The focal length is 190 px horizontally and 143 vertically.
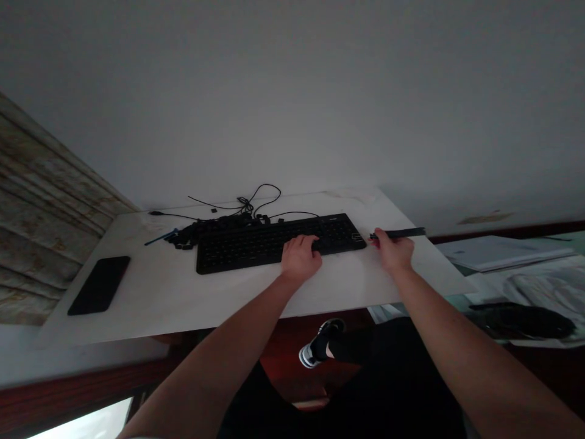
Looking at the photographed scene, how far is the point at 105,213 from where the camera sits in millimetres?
524

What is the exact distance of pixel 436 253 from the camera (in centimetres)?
48.4

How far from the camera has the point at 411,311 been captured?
0.35m

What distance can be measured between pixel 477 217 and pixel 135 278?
1.39m

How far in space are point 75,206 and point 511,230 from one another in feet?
5.42

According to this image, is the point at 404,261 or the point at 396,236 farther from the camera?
the point at 396,236

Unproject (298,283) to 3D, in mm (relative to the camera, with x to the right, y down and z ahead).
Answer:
(10, 165, 374)

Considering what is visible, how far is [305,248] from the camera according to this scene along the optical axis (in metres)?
0.41

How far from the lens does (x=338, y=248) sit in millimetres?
469

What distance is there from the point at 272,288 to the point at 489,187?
1.22 m

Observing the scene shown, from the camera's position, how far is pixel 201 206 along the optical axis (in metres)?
0.59

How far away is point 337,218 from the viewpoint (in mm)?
542

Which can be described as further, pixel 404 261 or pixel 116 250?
pixel 116 250

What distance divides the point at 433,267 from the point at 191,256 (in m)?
0.58

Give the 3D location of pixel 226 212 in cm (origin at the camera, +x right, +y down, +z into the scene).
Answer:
(-20.4, -2.9, 57.3)

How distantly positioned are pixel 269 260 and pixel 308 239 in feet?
0.40

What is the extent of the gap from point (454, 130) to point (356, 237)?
0.87 metres

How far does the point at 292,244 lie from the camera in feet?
1.40

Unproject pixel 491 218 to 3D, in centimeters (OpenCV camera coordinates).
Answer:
(95.2, -0.5, 100.1)

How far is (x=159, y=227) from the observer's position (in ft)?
1.72
